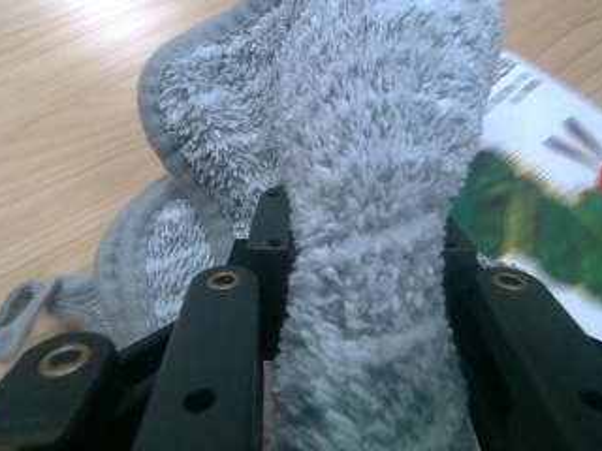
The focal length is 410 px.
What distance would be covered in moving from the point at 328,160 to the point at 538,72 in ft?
0.46

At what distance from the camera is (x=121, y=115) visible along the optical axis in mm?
171

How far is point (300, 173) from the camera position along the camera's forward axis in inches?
3.46

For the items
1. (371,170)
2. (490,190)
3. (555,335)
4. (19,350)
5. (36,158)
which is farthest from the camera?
(36,158)

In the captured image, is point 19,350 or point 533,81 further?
point 533,81

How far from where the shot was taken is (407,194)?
0.08 meters

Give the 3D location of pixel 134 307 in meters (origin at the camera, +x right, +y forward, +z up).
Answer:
(-0.048, 0.120, -0.024)

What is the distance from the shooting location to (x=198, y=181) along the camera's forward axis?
128 millimetres

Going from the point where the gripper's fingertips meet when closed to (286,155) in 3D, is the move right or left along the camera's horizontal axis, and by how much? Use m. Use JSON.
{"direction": "left", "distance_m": 0.018}

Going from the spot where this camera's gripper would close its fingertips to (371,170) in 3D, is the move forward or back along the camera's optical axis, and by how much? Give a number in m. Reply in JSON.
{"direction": "back", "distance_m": 0.033}

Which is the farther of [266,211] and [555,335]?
[266,211]

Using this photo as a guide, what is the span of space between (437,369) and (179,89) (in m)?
0.10

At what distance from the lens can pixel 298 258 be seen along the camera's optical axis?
0.265 feet

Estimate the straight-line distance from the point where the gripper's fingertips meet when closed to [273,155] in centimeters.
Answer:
4.0

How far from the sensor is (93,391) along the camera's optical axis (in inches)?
2.17

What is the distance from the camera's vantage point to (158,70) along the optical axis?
0.12m

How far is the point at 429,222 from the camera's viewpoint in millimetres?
79

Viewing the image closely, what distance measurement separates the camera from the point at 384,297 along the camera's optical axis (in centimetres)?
7.3

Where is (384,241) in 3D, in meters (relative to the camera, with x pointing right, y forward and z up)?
(0.016, 0.076, -0.003)

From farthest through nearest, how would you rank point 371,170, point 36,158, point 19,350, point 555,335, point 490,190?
point 36,158, point 490,190, point 19,350, point 371,170, point 555,335

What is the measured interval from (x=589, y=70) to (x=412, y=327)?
186 mm

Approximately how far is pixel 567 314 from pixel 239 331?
53 millimetres

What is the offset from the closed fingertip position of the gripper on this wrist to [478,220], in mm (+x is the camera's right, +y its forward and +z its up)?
(45, 20, 9)

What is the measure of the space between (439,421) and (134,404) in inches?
1.98

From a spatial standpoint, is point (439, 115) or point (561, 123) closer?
point (439, 115)

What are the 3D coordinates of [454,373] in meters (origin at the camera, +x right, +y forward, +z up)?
(0.028, 0.073, -0.027)

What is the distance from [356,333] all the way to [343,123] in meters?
0.04
